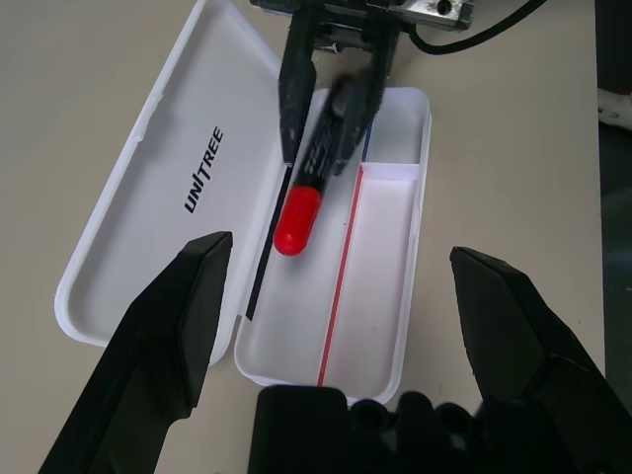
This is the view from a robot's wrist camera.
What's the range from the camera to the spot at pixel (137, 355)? 2.8in
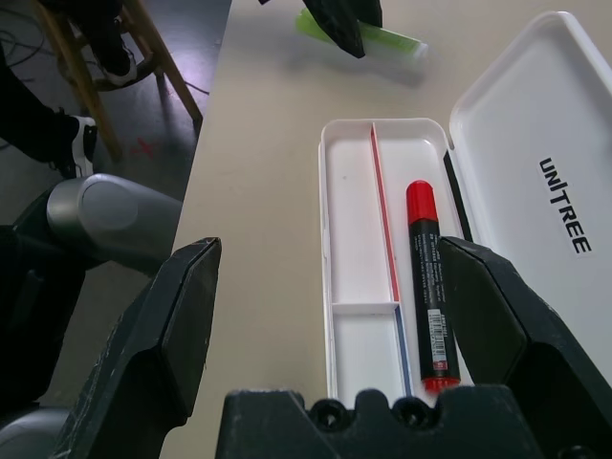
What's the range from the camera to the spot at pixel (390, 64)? 12.3in
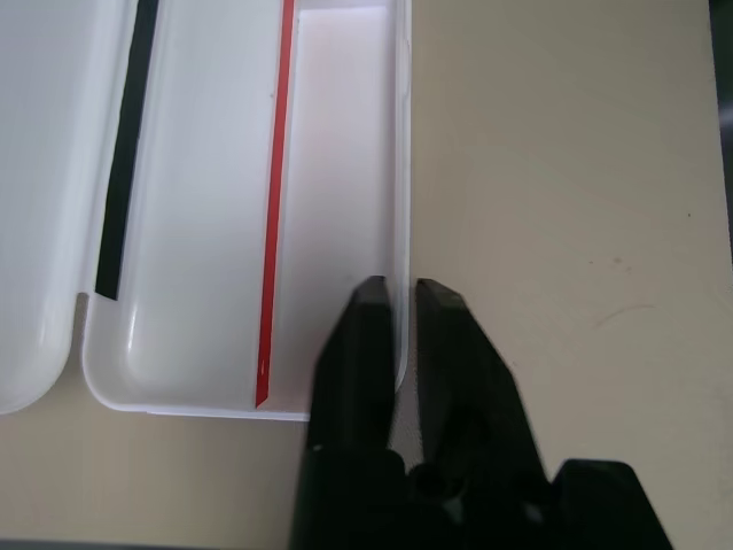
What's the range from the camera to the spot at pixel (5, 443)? 4.9in
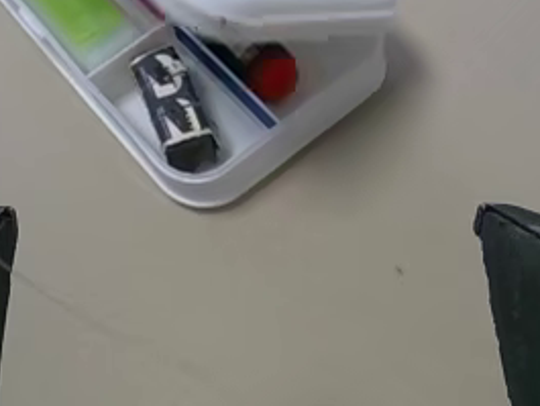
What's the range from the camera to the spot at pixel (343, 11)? 8.2in
